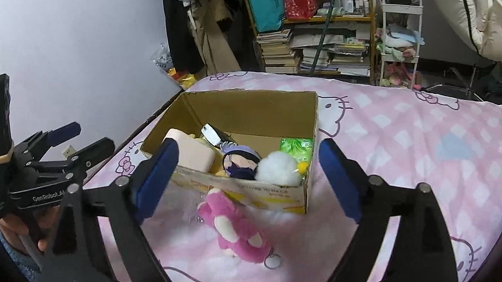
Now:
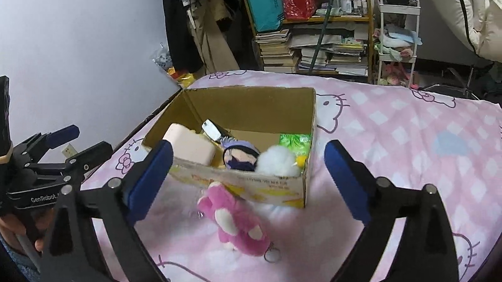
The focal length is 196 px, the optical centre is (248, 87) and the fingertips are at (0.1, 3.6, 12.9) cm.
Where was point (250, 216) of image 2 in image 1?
[250, 223]
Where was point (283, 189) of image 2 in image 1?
[284, 197]
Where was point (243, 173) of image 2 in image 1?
[242, 182]
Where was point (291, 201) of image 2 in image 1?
[292, 207]
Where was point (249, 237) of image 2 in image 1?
[249, 245]
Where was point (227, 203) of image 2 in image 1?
[227, 210]
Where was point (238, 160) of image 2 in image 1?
[238, 166]
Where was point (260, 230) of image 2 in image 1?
[260, 237]
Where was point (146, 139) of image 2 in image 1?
[146, 143]
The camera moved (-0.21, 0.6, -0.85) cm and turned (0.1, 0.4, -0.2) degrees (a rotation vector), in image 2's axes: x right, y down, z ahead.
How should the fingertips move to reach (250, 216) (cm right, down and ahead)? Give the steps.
In image 1: (250, 223)
Lens distortion: too large to triangulate
Estimated depth ≈ 19.6 cm
Right of the camera ≈ 0.2 cm
Down from the camera ≈ 15.5 cm
Offset = (right, down, depth) − fingertips = (0.2, 15.5, 19.6) − (0.1, 3.6, 12.9) = (0.1, 11.9, 6.7) cm
Between the fingers? no
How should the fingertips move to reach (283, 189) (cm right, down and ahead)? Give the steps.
In image 1: (284, 197)
Lens distortion: too large to triangulate
Estimated depth ≈ 19.6 cm
Right of the camera ≈ 3.9 cm
Down from the camera ≈ 11.5 cm
Offset = (right, down, depth) − fingertips = (3.9, 11.5, 19.6) − (0.1, 3.6, 12.9) = (3.8, 7.9, 6.7) cm
Between the fingers? no
